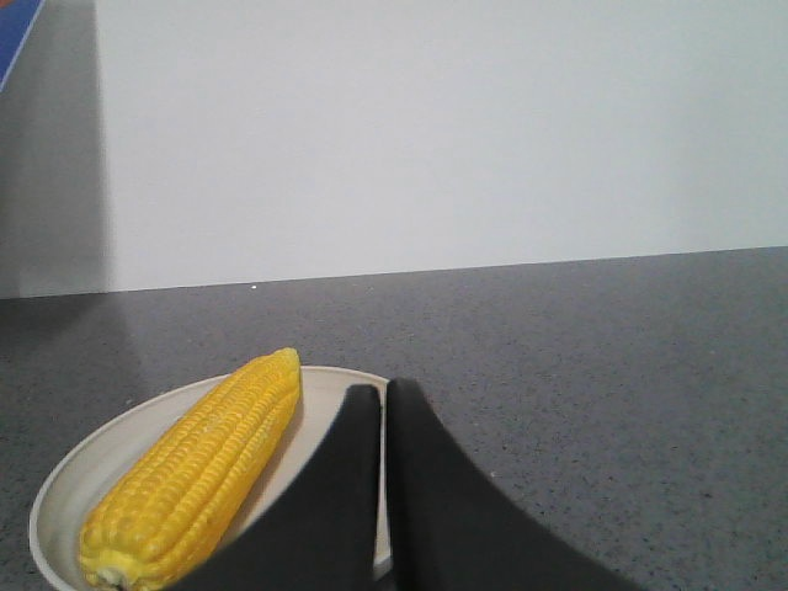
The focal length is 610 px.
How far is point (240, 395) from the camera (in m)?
0.316
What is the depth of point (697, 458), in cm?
32.4
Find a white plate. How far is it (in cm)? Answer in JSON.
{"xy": [83, 477], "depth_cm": 31.0}
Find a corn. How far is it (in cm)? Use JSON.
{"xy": [163, 520], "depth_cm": 23.9}
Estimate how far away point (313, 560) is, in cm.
6.2
